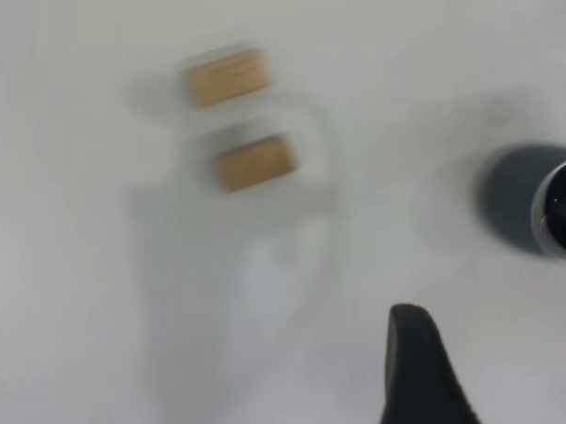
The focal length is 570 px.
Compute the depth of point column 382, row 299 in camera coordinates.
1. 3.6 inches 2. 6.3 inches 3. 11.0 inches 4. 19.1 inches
4.
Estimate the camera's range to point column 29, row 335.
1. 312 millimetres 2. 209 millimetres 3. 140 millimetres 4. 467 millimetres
4.
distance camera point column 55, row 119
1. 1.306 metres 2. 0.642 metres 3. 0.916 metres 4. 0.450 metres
4.
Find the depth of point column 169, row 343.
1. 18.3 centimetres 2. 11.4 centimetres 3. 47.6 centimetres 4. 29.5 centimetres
3.
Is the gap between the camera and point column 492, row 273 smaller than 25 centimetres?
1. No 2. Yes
1.
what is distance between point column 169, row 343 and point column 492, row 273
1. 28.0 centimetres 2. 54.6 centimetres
1.
